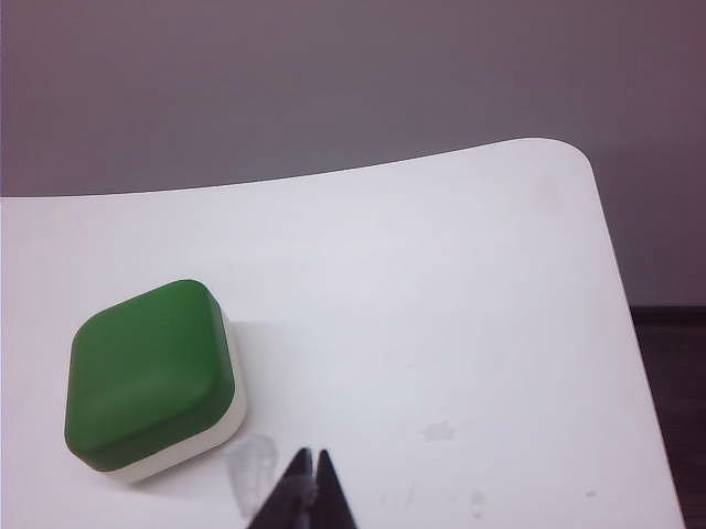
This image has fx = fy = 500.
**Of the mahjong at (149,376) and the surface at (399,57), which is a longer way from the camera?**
The surface at (399,57)

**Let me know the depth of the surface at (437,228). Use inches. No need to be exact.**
15 in

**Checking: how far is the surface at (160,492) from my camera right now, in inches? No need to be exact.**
11 in

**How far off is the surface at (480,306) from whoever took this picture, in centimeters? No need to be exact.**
32 cm

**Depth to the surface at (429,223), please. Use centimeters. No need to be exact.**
38 cm

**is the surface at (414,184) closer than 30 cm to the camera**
No

